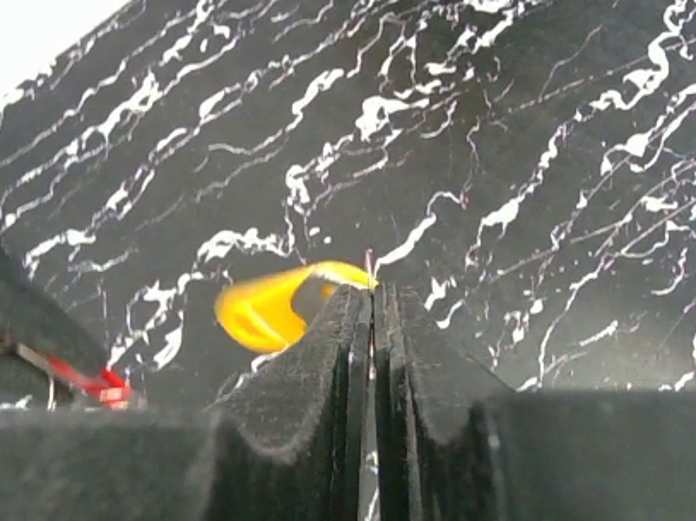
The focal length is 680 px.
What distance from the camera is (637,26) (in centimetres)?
49.9

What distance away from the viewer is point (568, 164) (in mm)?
453

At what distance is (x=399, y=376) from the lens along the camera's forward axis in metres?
0.098

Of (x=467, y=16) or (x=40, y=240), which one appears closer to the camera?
(x=40, y=240)

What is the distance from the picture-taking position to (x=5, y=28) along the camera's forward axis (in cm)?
56.5

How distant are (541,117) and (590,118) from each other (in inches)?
1.39

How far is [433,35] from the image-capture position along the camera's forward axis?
0.522m

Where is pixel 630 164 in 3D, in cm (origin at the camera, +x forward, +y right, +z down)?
(44.6, 19.4, -6.5)

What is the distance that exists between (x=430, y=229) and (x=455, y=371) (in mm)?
357

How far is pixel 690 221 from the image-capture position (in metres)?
0.423

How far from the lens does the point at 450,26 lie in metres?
0.523

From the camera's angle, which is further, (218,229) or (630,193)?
(218,229)

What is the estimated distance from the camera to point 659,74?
0.476 meters

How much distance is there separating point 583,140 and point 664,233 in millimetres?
86

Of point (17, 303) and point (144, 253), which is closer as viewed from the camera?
point (17, 303)

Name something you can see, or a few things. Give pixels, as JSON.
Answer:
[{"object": "yellow key", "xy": [265, 306]}]

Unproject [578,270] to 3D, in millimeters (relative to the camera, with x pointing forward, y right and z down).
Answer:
(419, 146, 7)

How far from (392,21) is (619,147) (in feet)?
0.685
